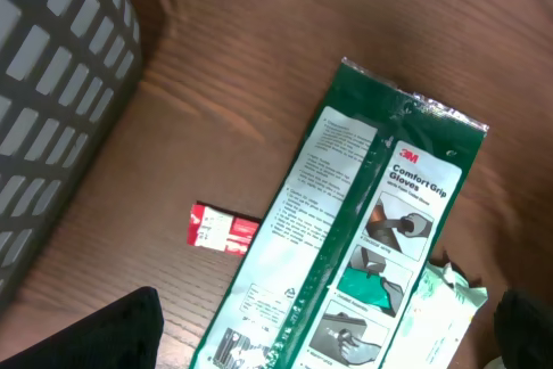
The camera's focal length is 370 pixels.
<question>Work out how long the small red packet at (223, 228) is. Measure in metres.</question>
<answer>0.053 m</answer>
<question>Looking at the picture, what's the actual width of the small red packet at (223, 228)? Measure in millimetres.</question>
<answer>33 mm</answer>
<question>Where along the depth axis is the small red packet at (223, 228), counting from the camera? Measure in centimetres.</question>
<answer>30.4 cm</answer>
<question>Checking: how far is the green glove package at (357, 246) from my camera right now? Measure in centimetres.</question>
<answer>29.3 cm</answer>
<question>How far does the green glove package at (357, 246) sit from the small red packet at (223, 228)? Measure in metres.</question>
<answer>0.111 m</answer>
